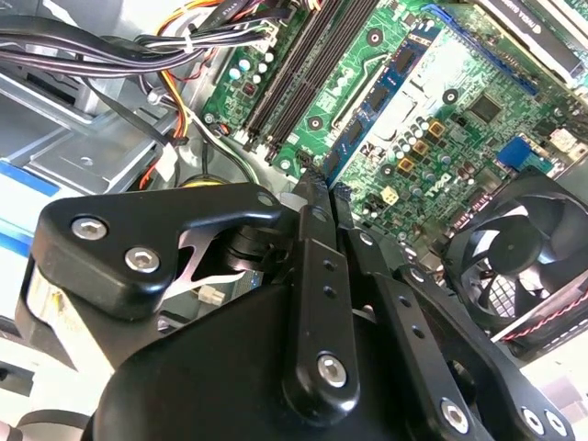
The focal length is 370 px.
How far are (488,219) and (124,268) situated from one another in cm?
26.8

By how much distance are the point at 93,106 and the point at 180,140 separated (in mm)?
88

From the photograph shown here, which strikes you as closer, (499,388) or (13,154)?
(499,388)

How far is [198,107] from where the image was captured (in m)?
0.29

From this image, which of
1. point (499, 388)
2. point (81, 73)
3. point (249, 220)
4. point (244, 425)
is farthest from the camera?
point (81, 73)

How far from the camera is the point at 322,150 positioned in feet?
0.99

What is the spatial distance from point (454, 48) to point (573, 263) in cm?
16.4

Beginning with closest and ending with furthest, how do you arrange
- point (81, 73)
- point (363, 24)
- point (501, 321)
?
point (81, 73) < point (501, 321) < point (363, 24)

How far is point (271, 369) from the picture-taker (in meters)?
0.07

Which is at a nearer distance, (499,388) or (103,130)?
(499,388)

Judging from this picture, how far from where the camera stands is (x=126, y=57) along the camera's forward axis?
19.5 centimetres

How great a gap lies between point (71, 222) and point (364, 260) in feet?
0.25

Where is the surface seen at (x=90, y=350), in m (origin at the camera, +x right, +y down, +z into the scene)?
(-0.037, 0.025, 0.067)

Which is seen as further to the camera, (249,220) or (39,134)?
(39,134)

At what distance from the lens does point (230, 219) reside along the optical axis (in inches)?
3.97

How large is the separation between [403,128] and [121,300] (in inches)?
10.51

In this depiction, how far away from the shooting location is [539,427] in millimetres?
74

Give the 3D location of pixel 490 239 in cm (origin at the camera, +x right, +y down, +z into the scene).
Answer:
(14.3, 1.5, 26.1)

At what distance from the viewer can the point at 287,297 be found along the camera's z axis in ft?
0.28

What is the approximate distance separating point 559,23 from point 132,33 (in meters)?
0.30

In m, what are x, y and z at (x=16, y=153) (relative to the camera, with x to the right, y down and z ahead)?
(-0.123, -0.029, 0.160)

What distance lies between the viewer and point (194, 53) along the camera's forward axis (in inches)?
8.38

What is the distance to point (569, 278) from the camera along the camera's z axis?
195mm
